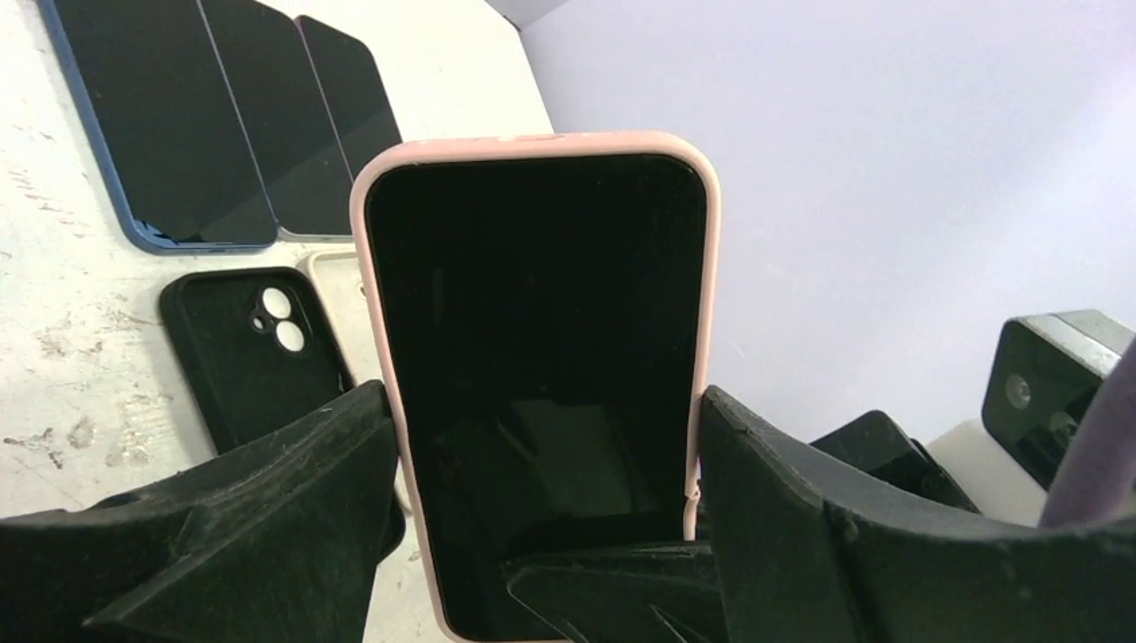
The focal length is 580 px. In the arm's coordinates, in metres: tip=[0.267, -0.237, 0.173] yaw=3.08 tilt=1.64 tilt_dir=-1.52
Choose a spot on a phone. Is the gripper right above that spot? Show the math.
Phone: pixel (536, 308)
Going straight down, the gripper lands at: (164, 539)
Gap right in the picture ≈ -0.029 m (measured parallel to the ground, though from here the point appears right of the landing spot)
Gap up in the picture ≈ -0.005 m (measured parallel to the ground, though from here the point appears above the landing spot)
Picture right, in the arm's axes = (cos(yaw), sin(yaw)) = (cos(3.08), sin(3.08)) = (-0.998, 0.062)
Picture up, in the arm's axes = (-sin(yaw), cos(yaw)) = (-0.062, -0.998)
Move = gap right * picture right + gap up * picture up = -0.029 * (-0.998, 0.062) + (-0.005) * (-0.062, -0.998) = (0.029, 0.003) m
Goal = tip + move = (0.267, -0.237) + (0.029, 0.003) = (0.296, -0.234) m
Length of the move = sqrt(0.029^2 + 0.003^2) = 0.029 m
Lined up (within 0.02 m)? 0.029 >= 0.02, so no
